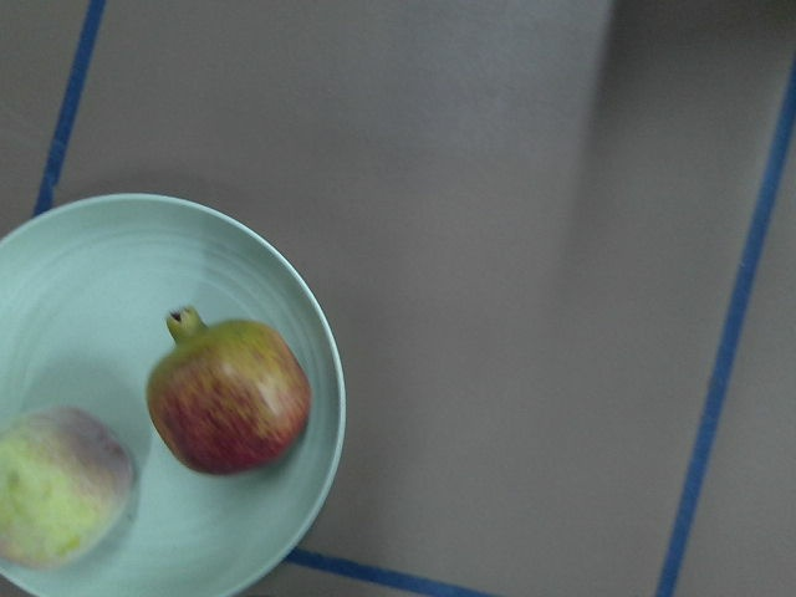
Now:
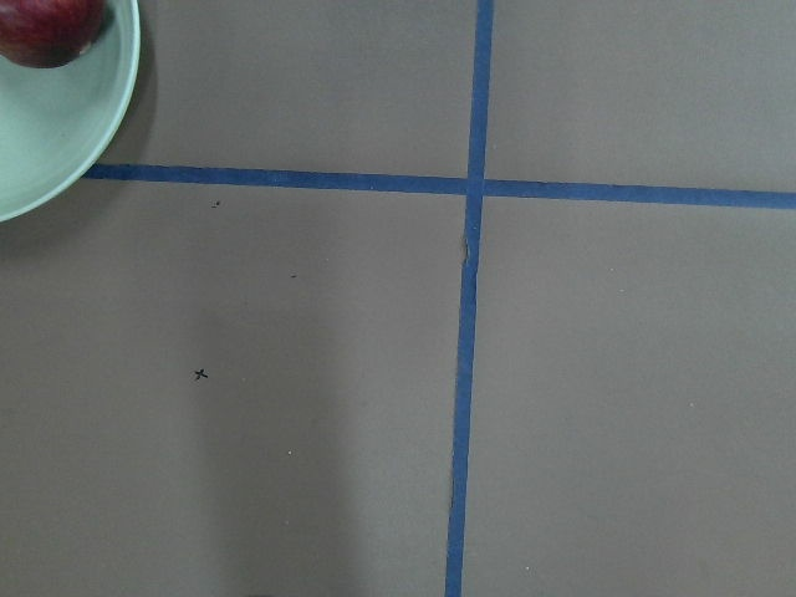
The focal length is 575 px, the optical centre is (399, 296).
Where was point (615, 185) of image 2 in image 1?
out of view
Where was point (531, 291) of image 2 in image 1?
out of view
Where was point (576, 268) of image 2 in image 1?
out of view
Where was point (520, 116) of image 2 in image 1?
[719, 579]
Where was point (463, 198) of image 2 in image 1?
out of view
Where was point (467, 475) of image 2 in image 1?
out of view
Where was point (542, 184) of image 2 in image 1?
out of view
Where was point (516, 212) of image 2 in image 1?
out of view
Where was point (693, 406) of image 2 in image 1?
out of view
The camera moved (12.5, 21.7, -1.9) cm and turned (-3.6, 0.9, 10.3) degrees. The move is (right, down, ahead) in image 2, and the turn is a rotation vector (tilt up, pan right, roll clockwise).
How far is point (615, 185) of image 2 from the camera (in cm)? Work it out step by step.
Match in image 1: out of view, so can't triangulate
Depth by eye ≈ 35.7 cm
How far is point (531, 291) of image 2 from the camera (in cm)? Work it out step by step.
Match in image 1: out of view, so can't triangulate
Depth by eye ≈ 36.1 cm
